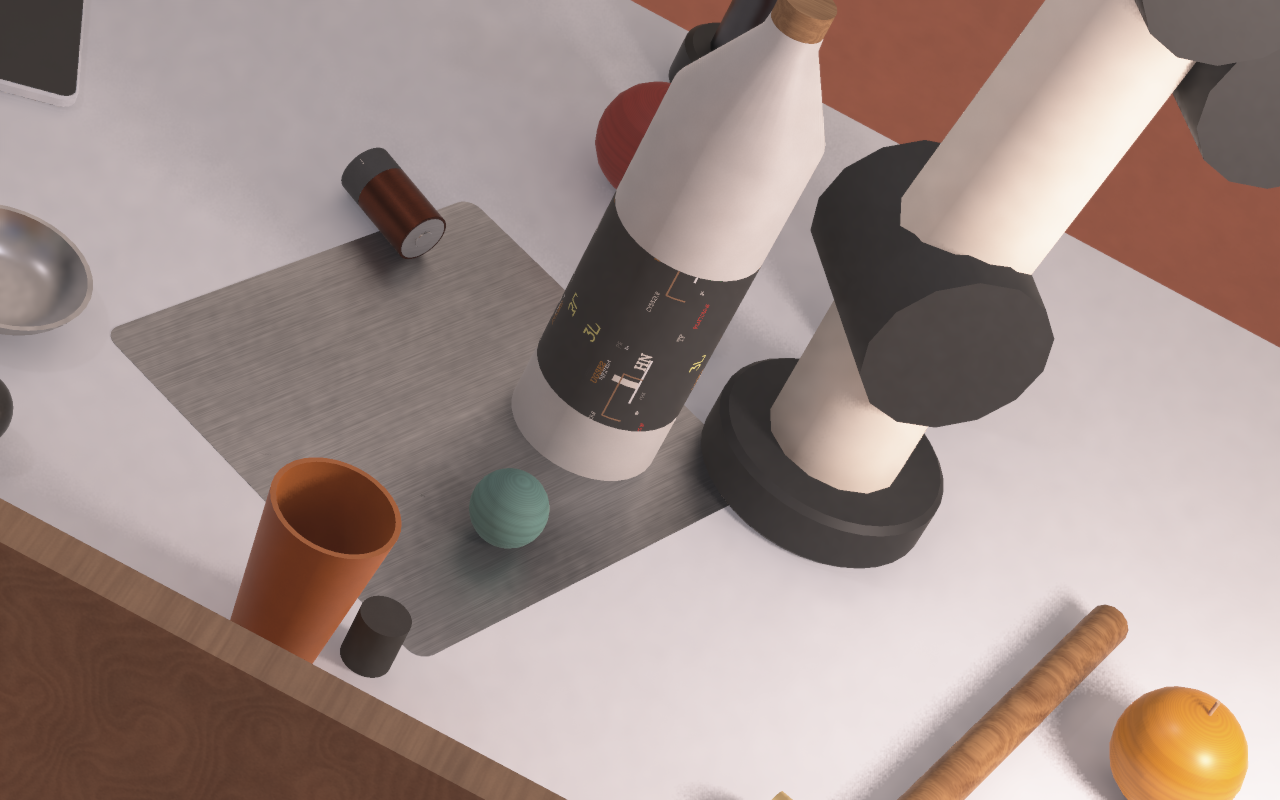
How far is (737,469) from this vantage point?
73.55 inches

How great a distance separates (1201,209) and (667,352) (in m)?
1.94

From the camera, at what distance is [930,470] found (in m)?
1.92

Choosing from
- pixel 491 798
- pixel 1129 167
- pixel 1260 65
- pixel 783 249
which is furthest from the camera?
pixel 1129 167

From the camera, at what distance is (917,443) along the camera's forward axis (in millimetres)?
1893

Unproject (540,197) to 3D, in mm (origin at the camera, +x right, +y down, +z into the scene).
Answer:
(-60, -123, 2025)

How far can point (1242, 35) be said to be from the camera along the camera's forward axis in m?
1.67

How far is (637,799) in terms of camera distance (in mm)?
1689

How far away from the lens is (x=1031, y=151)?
172.8 cm

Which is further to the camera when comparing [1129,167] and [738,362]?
[1129,167]

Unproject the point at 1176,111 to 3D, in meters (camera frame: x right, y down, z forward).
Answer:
(0.605, -0.325, 3.760)

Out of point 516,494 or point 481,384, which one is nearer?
point 516,494

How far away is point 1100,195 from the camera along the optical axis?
3568 millimetres

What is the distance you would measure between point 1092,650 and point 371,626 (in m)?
0.45

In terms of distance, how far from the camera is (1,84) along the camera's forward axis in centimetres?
189.1

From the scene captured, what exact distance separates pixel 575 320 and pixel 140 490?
0.26 m

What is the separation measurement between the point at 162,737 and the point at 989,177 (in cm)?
66.9
